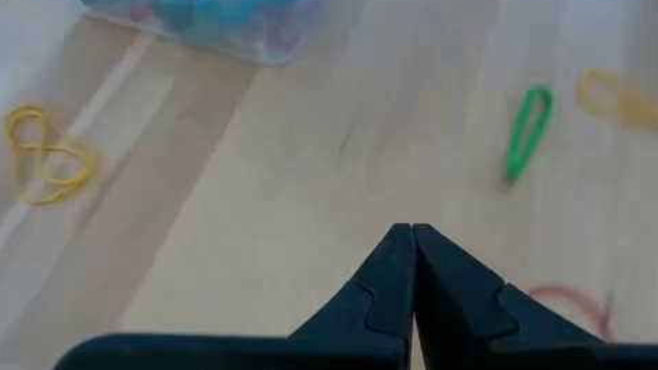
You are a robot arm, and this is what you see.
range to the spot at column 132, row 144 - 283mm
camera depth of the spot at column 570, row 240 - 244mm
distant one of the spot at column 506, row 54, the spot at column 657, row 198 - the spot at column 506, row 54
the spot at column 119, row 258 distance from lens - 253mm
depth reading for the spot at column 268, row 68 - 303mm
